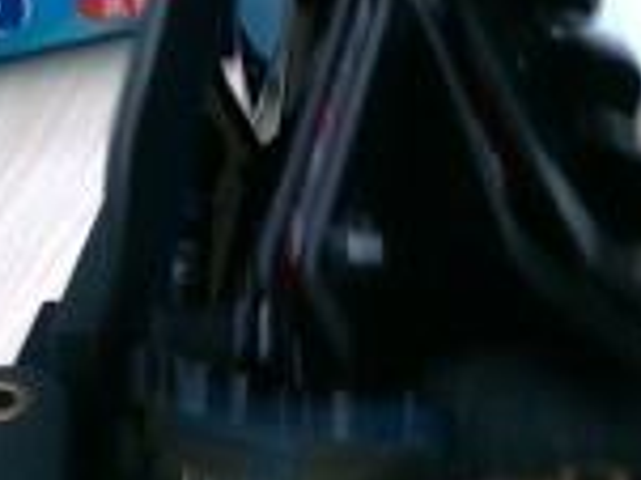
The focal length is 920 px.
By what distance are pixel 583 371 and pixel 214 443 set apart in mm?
28

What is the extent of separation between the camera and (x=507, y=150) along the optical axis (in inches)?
2.76

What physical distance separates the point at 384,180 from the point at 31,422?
1.27 inches

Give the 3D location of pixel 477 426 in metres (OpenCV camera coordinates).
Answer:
(0.011, 0.013, 0.067)

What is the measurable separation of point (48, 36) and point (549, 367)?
9.06 inches

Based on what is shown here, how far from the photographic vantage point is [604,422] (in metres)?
0.07

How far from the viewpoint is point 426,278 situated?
7.1 cm

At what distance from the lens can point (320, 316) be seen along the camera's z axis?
0.227ft

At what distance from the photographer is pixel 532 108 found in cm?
7.0

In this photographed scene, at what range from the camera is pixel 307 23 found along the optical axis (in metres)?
0.08

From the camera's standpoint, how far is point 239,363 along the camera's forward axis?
0.07m

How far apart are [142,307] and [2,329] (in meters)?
0.17

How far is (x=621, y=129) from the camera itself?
0.235 ft

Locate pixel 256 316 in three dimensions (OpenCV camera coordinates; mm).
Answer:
(-5, 6, 71)

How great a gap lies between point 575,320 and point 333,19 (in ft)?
0.10

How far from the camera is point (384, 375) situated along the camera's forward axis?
0.230 ft

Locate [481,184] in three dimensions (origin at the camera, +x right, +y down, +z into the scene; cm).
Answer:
(1.2, -0.4, 7.0)

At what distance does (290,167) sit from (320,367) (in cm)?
1.6
